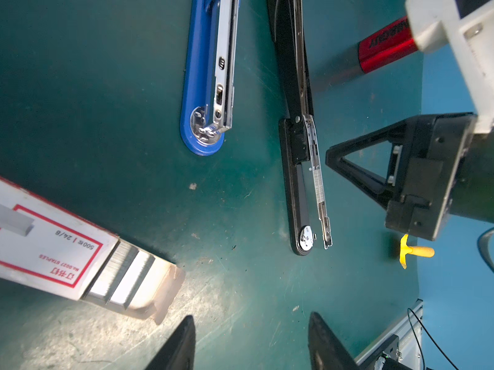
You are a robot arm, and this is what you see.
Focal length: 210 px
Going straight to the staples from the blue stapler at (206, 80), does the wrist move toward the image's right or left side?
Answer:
left
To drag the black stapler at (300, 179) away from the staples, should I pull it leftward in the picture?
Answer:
no
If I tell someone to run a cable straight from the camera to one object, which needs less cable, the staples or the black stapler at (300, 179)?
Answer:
the staples
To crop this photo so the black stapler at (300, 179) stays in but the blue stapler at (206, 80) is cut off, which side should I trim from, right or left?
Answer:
left
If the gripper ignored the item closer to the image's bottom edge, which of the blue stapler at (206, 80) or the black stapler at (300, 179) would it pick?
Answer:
the blue stapler
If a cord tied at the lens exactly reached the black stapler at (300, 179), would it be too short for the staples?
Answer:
no
